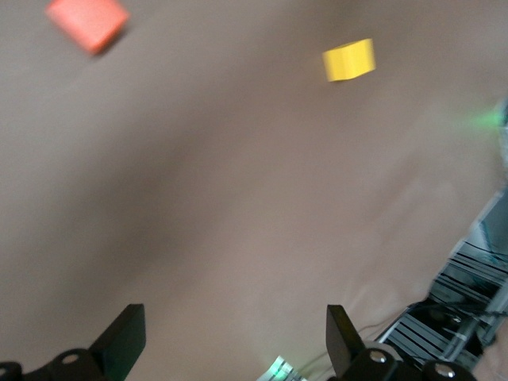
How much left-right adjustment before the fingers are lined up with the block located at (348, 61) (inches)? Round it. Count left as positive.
-6

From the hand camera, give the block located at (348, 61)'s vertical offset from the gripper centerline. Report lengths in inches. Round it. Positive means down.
-9

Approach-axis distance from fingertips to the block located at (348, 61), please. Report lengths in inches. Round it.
13

